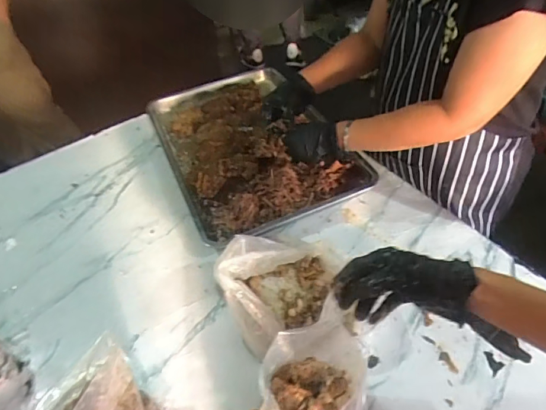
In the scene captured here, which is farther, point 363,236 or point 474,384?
point 363,236

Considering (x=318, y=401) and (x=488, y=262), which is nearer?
(x=318, y=401)

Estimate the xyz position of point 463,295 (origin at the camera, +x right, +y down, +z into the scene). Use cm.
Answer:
(19.3, 9.1, 42.5)

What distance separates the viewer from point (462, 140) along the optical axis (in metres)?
0.725

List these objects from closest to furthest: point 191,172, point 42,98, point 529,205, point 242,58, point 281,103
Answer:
1. point 281,103
2. point 191,172
3. point 42,98
4. point 529,205
5. point 242,58

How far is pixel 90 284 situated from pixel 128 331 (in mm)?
136

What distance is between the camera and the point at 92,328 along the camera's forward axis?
28.81 inches

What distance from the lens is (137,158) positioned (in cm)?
104.0

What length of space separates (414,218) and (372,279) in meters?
0.438

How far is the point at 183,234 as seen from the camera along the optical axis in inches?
33.67

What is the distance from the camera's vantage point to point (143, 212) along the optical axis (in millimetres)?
914

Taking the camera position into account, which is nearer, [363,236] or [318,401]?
[318,401]

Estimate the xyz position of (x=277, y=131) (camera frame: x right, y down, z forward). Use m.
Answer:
(0.009, -0.145, 0.835)

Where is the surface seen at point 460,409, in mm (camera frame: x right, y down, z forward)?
(267, 290, 598)

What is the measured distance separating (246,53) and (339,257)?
2.180 metres

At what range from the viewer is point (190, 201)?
888mm

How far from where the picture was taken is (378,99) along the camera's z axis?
3.245 ft

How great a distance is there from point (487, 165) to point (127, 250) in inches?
27.80

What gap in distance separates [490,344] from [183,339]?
1.614 feet

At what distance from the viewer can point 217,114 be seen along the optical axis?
3.745 ft

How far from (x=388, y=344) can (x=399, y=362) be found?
1.28 inches

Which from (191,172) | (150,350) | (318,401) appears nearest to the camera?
(318,401)

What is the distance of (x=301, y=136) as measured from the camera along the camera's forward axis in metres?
0.800
